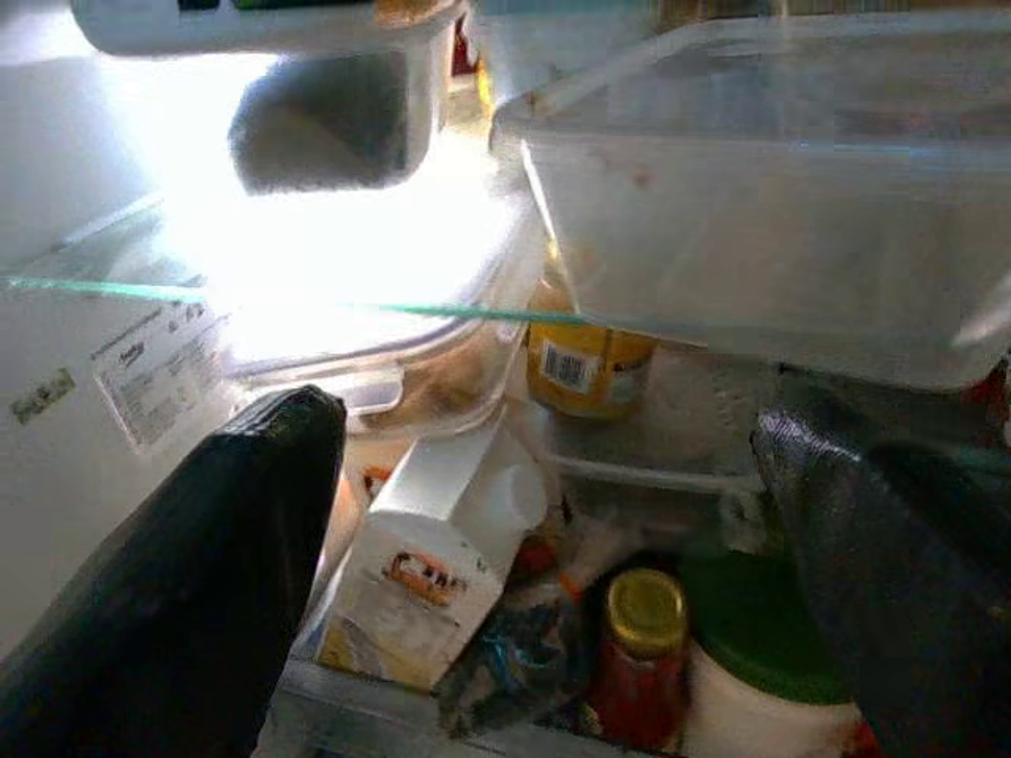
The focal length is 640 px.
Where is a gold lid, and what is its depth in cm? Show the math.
Position in the image: (648, 615)
Opposite edges: (646, 569), (646, 657)
Size in the image = 657 − 569 = 88 px
Actual size ≈ 3.7 cm
Depth = focal length × actual size / size in the image = 640 × 3.7 / 88 = 26.9 cm
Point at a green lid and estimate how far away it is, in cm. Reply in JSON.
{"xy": [752, 624], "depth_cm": 27.5}
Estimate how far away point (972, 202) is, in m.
0.100
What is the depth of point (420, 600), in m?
0.281
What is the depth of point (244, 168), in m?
0.231
